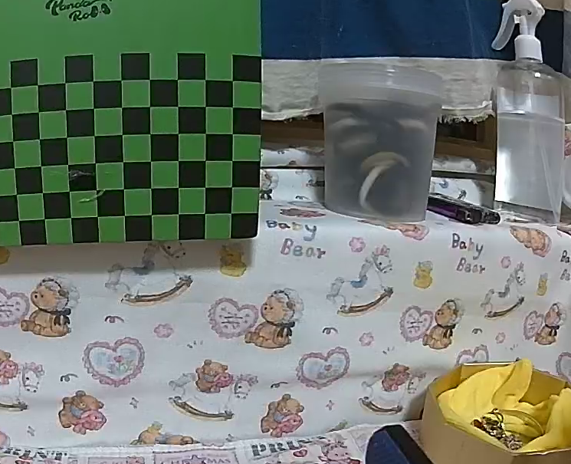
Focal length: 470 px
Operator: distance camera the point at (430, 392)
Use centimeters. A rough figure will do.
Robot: 30
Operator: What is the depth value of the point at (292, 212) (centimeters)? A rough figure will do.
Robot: 32
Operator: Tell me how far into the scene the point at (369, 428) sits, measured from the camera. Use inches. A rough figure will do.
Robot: 12
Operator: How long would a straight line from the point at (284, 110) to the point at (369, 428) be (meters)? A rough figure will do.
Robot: 0.24
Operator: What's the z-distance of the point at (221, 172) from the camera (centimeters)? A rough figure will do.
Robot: 23
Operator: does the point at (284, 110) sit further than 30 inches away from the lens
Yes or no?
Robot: no
